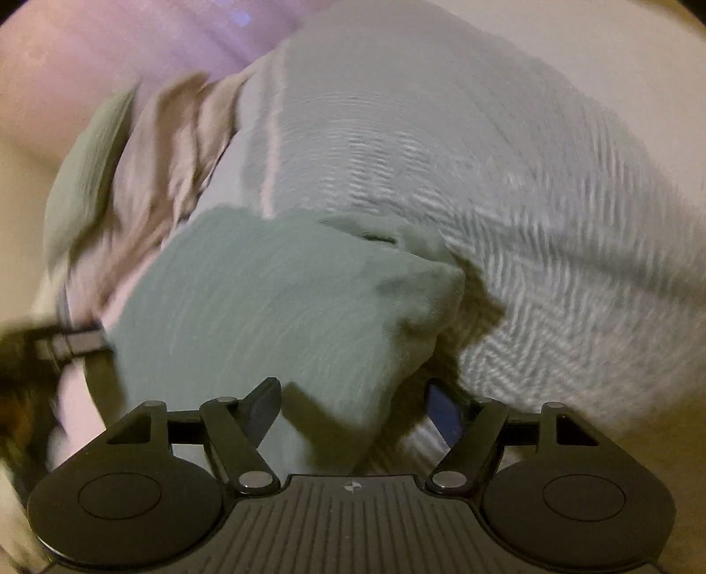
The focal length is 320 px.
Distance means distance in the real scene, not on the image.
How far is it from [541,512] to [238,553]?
0.053m

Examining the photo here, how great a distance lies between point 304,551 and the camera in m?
0.041

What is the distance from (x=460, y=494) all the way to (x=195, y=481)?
0.168ft

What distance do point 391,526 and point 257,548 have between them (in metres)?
0.022

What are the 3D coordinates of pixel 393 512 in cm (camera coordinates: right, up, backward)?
(0.9, -3.6, -4.9)

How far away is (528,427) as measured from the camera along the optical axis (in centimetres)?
7.5

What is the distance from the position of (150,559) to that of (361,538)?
0.111ft

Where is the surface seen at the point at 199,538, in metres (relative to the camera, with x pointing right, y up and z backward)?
(-0.024, -0.038, -0.041)

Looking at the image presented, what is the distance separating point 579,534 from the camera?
0.034 meters

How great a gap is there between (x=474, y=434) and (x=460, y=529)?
31mm

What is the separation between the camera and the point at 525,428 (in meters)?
0.075

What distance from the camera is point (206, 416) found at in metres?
0.082

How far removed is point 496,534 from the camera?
0.042 m

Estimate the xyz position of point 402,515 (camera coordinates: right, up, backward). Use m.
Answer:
(0.010, -0.036, -0.048)

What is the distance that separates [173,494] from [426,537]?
4.6 cm

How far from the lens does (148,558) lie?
3.2cm

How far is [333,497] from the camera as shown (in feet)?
0.171

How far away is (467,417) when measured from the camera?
0.086 m
